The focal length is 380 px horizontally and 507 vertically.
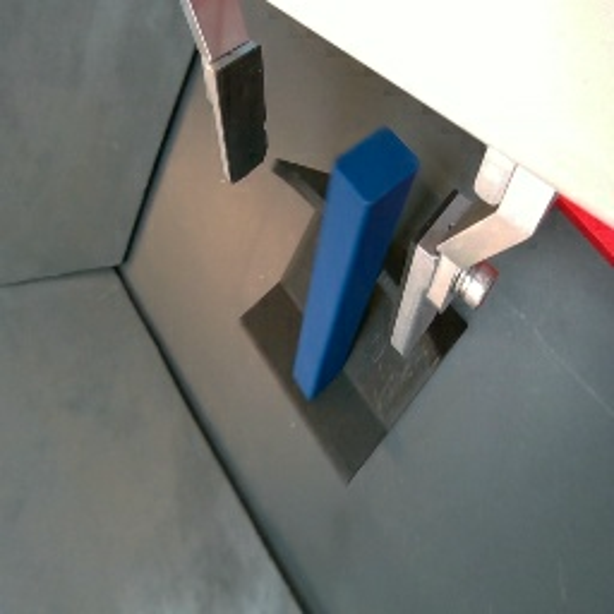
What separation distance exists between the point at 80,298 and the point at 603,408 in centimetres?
46.7

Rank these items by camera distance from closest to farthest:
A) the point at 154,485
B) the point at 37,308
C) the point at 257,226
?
the point at 257,226 < the point at 154,485 < the point at 37,308

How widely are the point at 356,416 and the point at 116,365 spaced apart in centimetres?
26.4

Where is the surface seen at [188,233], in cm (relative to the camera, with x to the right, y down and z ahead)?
(-10.9, -5.3, 36.4)

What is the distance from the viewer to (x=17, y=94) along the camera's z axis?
0.339 meters

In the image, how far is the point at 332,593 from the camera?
30.9 cm

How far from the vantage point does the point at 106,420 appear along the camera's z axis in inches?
14.58

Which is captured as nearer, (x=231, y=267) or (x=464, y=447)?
(x=464, y=447)

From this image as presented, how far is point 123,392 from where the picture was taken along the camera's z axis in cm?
38.0

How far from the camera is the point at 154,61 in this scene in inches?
13.09

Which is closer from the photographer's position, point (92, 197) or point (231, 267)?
point (231, 267)

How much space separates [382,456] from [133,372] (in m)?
0.262

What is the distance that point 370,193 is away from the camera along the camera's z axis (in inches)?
5.51

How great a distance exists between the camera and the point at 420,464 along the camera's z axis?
259mm

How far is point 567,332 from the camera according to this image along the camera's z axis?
0.676ft

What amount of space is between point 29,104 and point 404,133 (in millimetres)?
338

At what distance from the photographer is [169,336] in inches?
15.49

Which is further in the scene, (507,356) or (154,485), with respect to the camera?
(154,485)

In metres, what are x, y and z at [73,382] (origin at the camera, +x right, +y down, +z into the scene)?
(-0.235, 0.059, 0.384)

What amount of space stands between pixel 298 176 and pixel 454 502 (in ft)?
0.620

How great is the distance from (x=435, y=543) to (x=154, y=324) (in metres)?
0.311

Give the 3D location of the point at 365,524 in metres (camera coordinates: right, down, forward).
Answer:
(0.050, 0.125, 0.286)

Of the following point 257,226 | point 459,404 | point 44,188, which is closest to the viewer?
point 459,404
